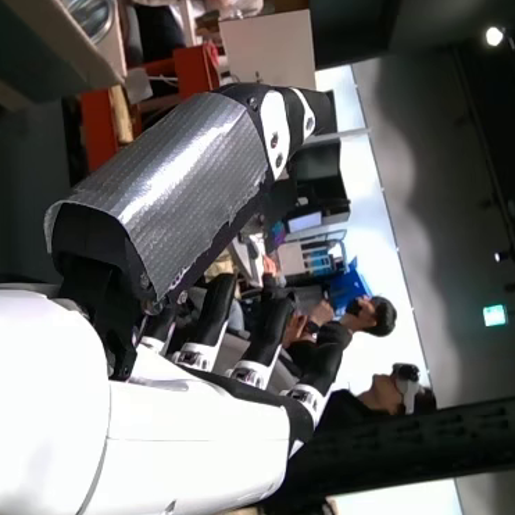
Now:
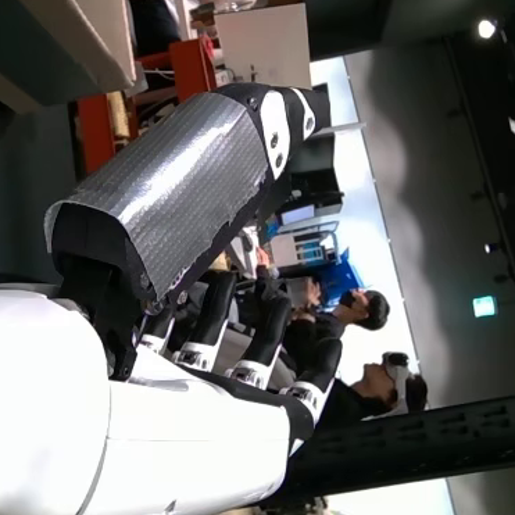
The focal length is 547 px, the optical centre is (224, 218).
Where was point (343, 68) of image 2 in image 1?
[350, 76]
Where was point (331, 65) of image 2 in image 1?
[337, 74]
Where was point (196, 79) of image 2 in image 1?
[200, 85]
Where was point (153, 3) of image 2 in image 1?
[159, 12]
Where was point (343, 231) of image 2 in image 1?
[351, 239]
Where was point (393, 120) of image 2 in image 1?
[401, 127]
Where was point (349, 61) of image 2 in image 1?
[356, 69]
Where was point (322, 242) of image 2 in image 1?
[330, 250]
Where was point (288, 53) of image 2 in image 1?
[293, 61]
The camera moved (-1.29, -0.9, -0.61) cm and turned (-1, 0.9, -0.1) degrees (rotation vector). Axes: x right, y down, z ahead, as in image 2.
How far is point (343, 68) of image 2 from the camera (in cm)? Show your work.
Match in image 1: (350, 76)
Lens distortion: small
Corrected for the turn = (350, 76) rotated by (1, -0.9, 0.1) degrees = (342, 66)
Disparity in y = 66 − 68 = -2 px, too small to triangulate
Depth by eye ≈ 578.1 cm
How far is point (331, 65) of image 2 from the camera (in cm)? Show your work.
Match in image 1: (337, 74)
Lens distortion: small
Corrected for the turn = (337, 74) rotated by (1, -0.9, 0.1) degrees = (329, 64)
Disparity in x = 329 − 331 = -2 px, too small to triangulate
Depth by eye ≈ 577.4 cm
